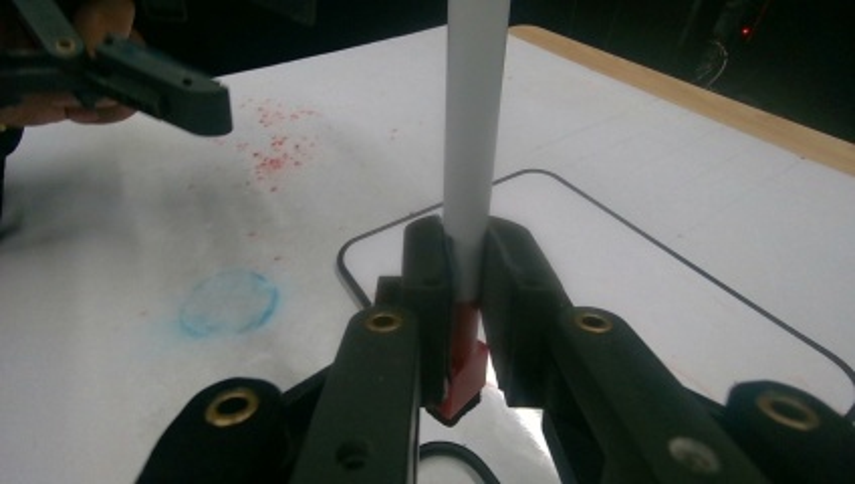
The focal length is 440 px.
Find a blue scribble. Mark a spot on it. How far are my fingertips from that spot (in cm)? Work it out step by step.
Where the fingertips would meet: pixel (461, 275), depth ≈ 11.2 cm
Blue scribble: pixel (232, 301), depth ≈ 22.4 cm
Ahead = object depth - fingertip depth = 22.4 - 11.2 = 11.2 cm
Right of the fingertips ≈ -10.8 cm
Down from the fingertips ≈ 2.2 cm
Total distance = √(ahead² + right² + down²) = √(11.2² + (-10.8)² + 2.2²) = 15.7 cm
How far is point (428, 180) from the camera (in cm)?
30.0
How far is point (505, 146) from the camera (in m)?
0.333
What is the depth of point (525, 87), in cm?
40.8
